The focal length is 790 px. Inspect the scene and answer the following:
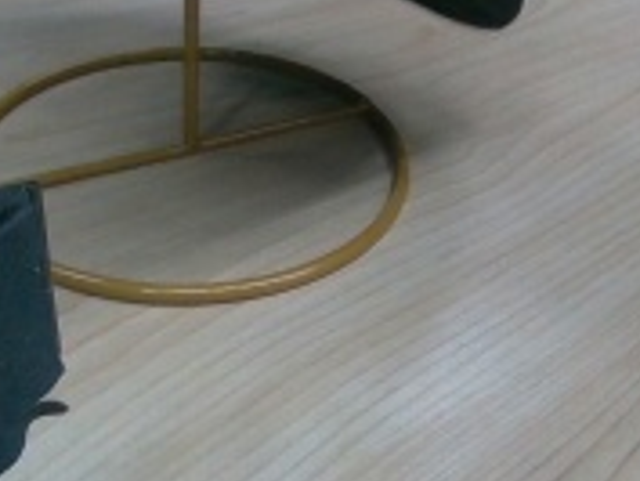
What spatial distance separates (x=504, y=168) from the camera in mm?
301

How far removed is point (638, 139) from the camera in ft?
1.070

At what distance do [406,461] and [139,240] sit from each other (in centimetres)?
10.9

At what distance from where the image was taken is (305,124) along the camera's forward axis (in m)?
0.310

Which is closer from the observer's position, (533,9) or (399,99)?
(399,99)

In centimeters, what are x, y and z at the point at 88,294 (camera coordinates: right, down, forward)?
(-6.6, 1.5, 23.0)

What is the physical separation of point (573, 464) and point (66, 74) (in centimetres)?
24.4

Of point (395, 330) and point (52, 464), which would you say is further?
point (395, 330)

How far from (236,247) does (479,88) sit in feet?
0.512

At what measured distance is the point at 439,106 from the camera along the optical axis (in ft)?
1.095

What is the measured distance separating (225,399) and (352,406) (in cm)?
3.3

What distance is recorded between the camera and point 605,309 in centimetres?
24.2

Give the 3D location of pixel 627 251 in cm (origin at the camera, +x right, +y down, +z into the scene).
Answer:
(10.6, 0.4, 26.5)

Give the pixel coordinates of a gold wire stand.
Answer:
(189,146)

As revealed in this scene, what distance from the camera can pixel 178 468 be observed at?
188 millimetres

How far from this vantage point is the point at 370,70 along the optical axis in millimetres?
354

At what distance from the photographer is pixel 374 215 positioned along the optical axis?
270 millimetres

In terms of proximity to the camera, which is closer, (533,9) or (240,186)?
(240,186)
